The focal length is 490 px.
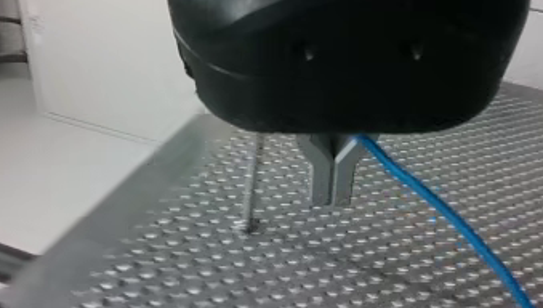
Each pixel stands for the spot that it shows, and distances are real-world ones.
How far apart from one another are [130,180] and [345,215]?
210 millimetres

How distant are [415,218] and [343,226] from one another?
0.078 m

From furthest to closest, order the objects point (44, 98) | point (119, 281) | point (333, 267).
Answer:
point (44, 98) > point (333, 267) > point (119, 281)

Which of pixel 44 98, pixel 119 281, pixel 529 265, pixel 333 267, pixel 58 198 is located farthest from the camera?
pixel 44 98

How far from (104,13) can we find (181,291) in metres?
1.328

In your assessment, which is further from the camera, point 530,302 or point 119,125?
point 119,125

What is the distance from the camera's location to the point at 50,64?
5.531 ft

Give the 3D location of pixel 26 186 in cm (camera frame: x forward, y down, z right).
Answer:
(149.2, 9.9, -73.0)

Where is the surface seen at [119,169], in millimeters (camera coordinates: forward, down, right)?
(1600, 50, -491)

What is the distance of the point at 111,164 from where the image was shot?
1618mm

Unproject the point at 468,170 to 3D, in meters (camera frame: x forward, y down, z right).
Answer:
(0.558, 0.020, 0.229)

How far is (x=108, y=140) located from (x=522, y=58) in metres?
1.326

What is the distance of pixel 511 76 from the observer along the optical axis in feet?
4.093

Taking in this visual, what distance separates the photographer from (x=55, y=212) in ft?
4.633

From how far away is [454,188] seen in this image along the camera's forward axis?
1.724 feet

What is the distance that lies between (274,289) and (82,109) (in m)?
1.533

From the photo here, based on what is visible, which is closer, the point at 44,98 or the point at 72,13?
the point at 72,13

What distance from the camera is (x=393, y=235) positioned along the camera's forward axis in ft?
1.478

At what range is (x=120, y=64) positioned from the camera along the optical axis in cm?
158.7

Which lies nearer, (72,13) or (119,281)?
(119,281)

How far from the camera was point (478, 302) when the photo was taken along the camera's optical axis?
391mm

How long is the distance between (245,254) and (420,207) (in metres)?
0.193

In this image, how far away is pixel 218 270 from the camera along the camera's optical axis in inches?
15.55
